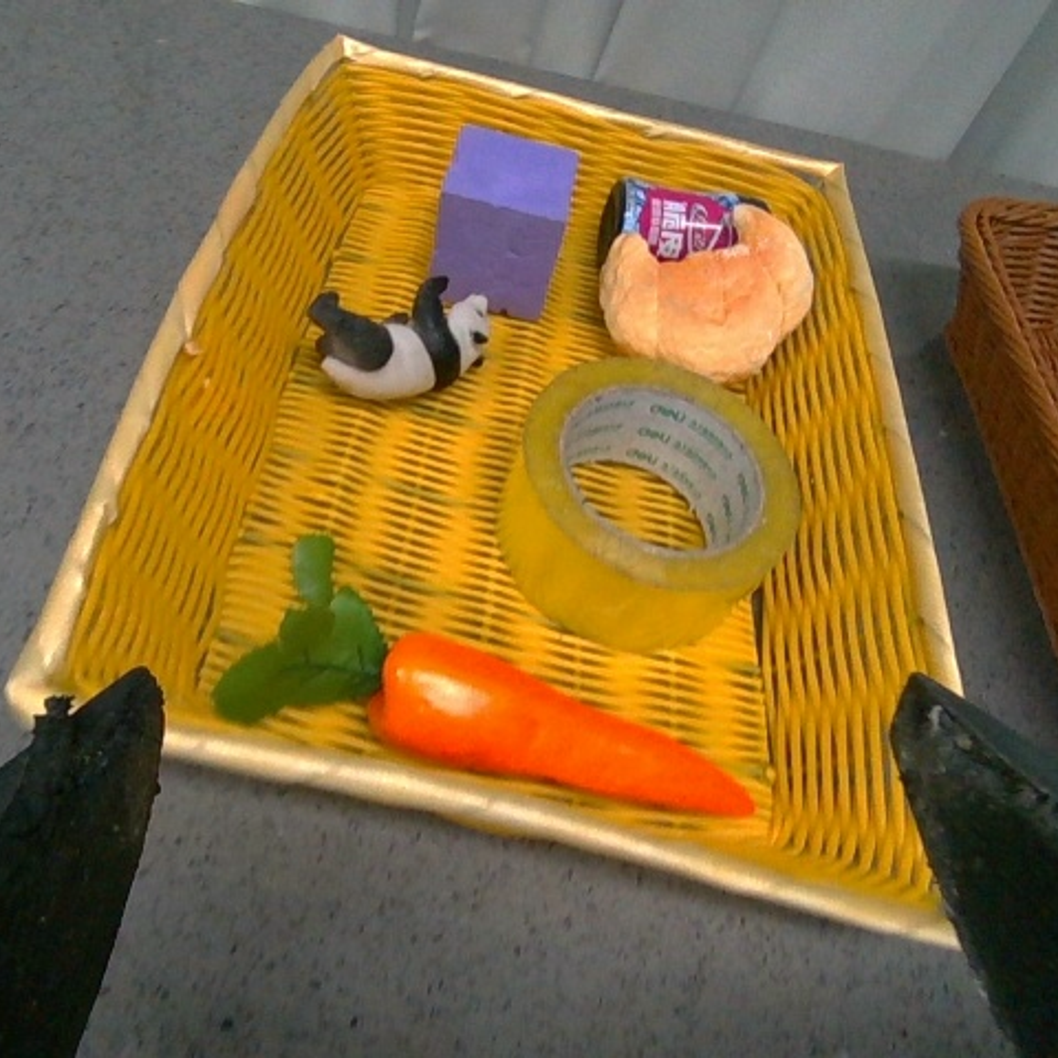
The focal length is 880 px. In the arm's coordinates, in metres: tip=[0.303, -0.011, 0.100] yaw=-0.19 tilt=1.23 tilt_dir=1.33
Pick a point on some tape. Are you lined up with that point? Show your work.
Tape: at (609, 585)
Going straight down, the gripper lands at: (360, 1046)
Error right in the picture ≈ 0.073 m
Error up in the picture ≈ 0.134 m
Picture right, in the arm's axes = (cos(yaw), sin(yaw)) = (cos(-0.19), sin(-0.19)) = (0.982, -0.189)
Picture up, in the arm's axes = (-sin(yaw), cos(yaw)) = (0.189, 0.982)
Move = error right × picture right + error up × picture up = 0.073 × (0.982, -0.189) + 0.134 × (0.189, 0.982) = (0.097, 0.118) m
Target = tip + move = (0.303, -0.011) + (0.097, 0.118) = (0.400, 0.107) m
Length of the move = √(0.097² + 0.118²) = 0.153 m
Lined up (within 0.02 m)? 0.153 ≥ 0.02, so no
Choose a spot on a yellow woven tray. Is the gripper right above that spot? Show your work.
Yellow woven tray: at (236, 457)
Going straight down, the gripper lands at: (360, 1046)
Error right in the picture ≈ -0.063 m
Error up in the picture ≈ 0.191 m
Picture right, in the arm's axes = (cos(yaw), sin(yaw)) = (cos(-0.19), sin(-0.19)) = (0.982, -0.189)
Picture up, in the arm's axes = (-sin(yaw), cos(yaw)) = (0.189, 0.982)
Move = error right × picture right + error up × picture up = -0.063 × (0.982, -0.189) + 0.191 × (0.189, 0.982) = (-0.026, 0.199) m
Target = tip + move = (0.303, -0.011) + (-0.026, 0.199) = (0.277, 0.188) m
Length of the move = √((-0.026)² + 0.199²) = 0.201 m
Lined up (within 0.02 m)? 0.201 ≥ 0.02, so no
